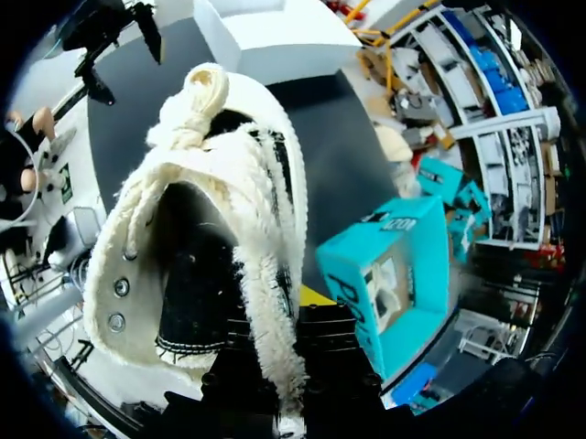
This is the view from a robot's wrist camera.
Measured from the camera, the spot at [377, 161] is 47.6 cm away.
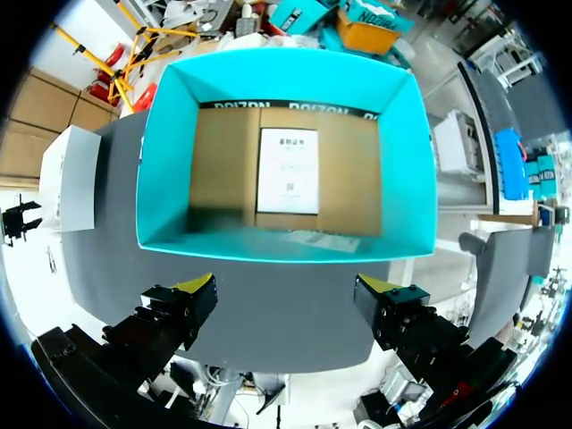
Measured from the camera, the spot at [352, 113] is 32.9 cm away.
